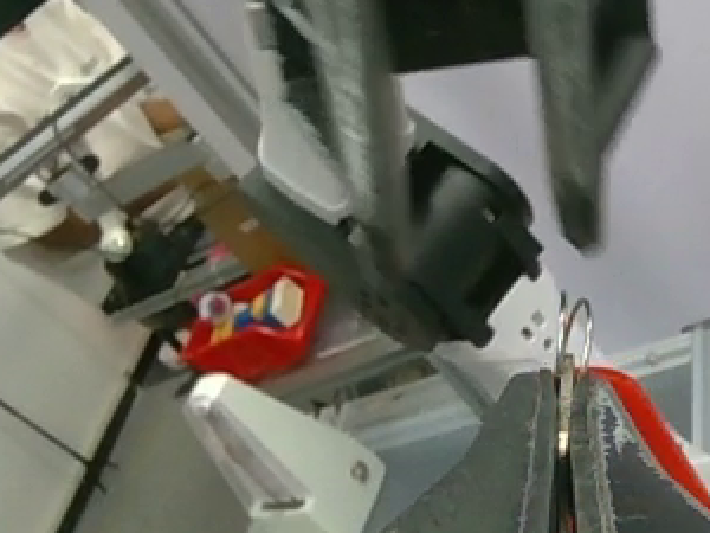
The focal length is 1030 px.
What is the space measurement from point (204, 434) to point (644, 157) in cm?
46.0

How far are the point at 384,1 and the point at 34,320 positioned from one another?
304.2 cm

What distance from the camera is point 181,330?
1.798 metres

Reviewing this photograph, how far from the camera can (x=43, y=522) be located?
2.931 metres

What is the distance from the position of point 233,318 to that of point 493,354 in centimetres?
92.4

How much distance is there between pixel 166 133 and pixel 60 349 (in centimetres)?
198.3

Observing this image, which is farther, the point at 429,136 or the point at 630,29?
the point at 429,136

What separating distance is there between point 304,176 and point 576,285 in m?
0.500

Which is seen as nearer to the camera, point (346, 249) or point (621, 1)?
point (621, 1)

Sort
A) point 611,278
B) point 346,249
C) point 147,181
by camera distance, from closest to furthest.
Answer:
point 346,249, point 611,278, point 147,181

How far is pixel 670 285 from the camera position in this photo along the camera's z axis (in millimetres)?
909

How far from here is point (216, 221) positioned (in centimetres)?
147.4

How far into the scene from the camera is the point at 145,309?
69.00 inches

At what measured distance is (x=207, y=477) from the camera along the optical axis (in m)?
2.771

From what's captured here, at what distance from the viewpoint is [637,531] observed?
0.083 m

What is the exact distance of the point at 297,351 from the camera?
136.7 centimetres

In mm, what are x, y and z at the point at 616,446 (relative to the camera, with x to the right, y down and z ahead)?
(28, 19, 108)

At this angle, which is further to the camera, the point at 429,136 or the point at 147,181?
the point at 147,181

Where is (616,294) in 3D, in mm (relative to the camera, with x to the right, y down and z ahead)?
(243, 27, 934)

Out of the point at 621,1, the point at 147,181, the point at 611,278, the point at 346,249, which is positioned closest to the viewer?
the point at 621,1

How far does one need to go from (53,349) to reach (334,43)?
3.103 metres

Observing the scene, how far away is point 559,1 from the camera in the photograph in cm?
16.8

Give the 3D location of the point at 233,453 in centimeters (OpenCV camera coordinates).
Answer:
(-10.4, 16.7, 96.3)
